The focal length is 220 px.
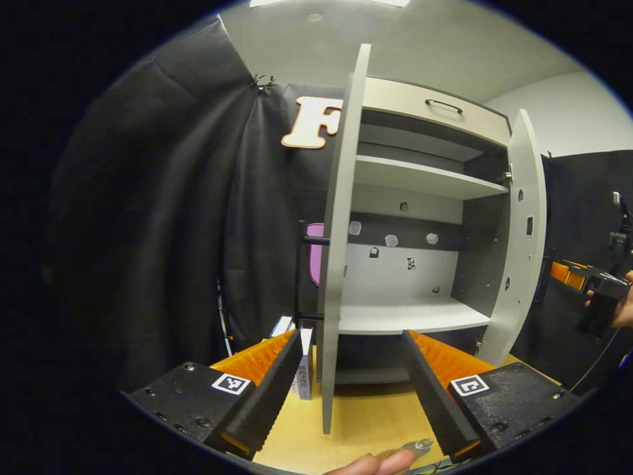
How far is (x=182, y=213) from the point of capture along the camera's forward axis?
0.52m

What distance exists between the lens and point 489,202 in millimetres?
484

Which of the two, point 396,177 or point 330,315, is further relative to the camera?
point 396,177

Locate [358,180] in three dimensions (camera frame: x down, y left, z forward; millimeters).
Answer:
(-205, -127, 631)

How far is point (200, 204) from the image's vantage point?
1.972ft

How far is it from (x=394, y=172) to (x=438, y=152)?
0.29m

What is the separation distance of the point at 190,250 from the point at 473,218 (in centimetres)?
93.3

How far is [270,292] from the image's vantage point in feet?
2.65

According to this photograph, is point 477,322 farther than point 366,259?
No

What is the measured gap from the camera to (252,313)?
80.3cm

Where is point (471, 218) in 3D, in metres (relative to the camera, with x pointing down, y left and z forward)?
(-0.080, -0.530, 0.581)

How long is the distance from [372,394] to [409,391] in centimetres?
12.4

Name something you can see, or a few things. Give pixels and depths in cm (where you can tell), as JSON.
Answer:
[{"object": "pale cabinet", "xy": [415, 178], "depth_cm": 51.0}, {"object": "light wooden tabletop", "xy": [368, 415]}]

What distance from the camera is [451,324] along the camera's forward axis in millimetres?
423

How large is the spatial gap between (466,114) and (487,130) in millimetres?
80

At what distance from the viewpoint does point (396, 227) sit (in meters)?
0.67

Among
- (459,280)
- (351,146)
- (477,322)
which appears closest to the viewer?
(351,146)

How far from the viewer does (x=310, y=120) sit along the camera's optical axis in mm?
744
